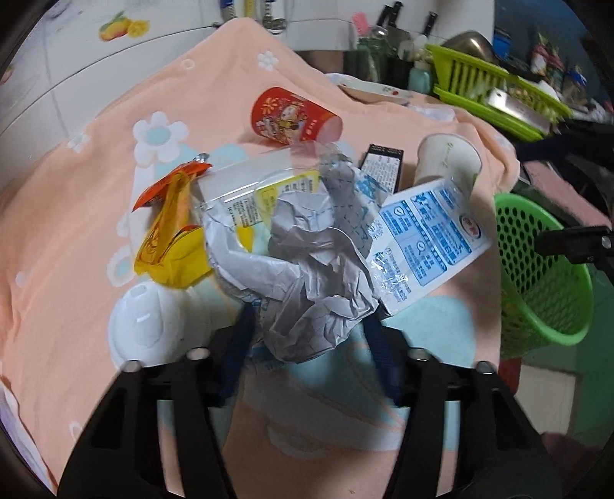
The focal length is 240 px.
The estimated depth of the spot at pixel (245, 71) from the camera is thirty-four centimetres.
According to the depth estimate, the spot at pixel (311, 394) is twelve centimetres from the camera.
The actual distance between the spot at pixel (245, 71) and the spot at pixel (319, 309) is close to forty-five centimetres.
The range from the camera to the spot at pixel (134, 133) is twenty-six centimetres.
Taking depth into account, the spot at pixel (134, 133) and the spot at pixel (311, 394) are forty centimetres apart.
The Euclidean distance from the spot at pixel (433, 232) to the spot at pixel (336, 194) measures eight centimetres.
